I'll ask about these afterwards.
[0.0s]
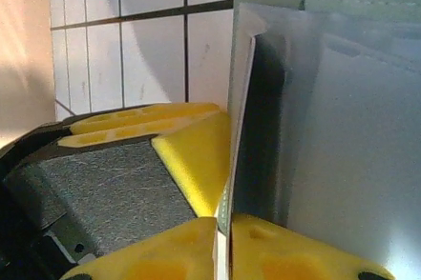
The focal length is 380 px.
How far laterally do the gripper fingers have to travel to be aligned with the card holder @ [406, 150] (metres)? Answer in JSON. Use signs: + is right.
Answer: {"right_m": 0.043}
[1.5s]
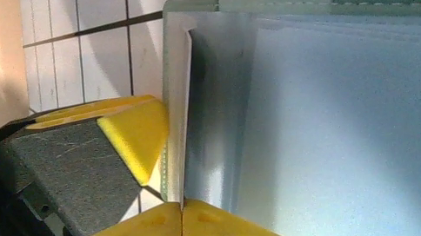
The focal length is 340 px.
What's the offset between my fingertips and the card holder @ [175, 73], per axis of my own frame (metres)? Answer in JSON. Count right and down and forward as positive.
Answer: {"right_m": -0.001, "down_m": -0.009, "forward_m": 0.080}
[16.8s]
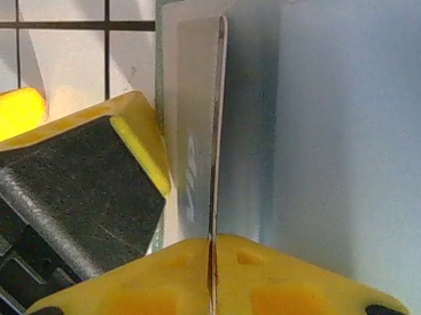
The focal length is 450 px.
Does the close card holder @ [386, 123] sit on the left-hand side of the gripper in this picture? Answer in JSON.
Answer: {"answer": false}
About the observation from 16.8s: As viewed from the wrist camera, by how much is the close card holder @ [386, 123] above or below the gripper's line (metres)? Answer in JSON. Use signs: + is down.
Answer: {"down_m": -0.018}
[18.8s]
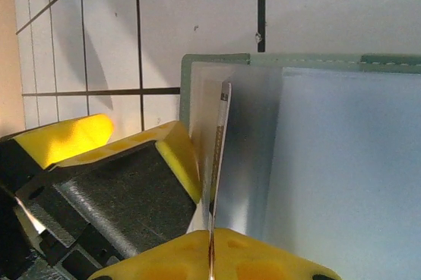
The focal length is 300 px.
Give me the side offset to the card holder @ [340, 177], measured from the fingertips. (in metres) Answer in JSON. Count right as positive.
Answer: {"right_m": 0.044}
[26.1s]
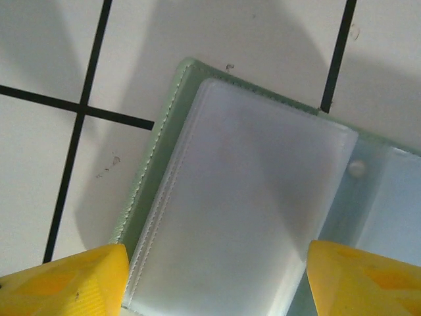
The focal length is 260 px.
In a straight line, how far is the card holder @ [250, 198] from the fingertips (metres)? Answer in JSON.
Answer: {"answer_m": 0.024}
